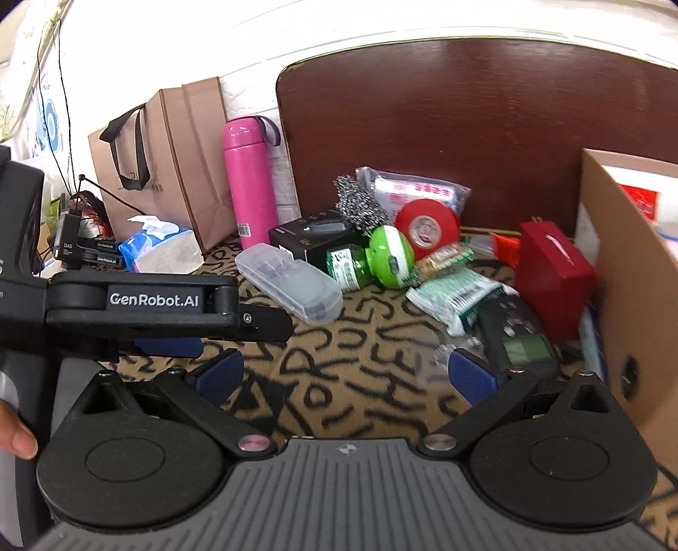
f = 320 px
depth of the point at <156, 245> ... 37cm.
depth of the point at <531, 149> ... 28cm.
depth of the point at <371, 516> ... 4cm.
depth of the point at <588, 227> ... 24cm.
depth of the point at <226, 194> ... 46cm.
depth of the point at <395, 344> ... 24cm.
